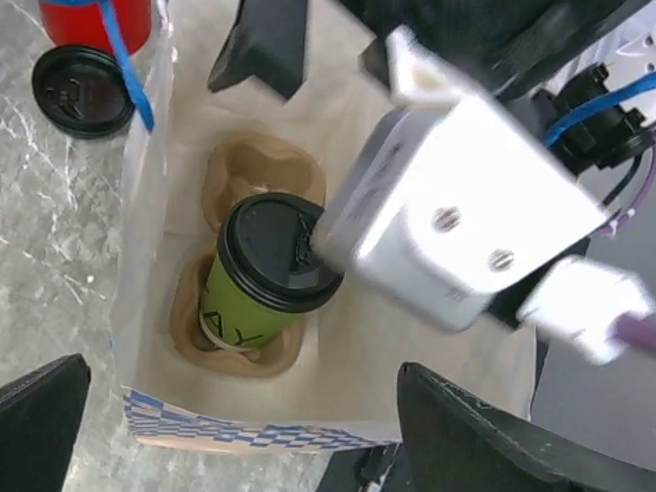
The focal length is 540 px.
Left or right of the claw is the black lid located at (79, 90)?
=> From what I can see, left.
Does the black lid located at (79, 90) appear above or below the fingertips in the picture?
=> In the picture, the black lid located at (79, 90) is above the fingertips.
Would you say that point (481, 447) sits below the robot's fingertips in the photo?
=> Yes.
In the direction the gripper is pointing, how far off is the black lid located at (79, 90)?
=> 38.6 centimetres along the approach axis.
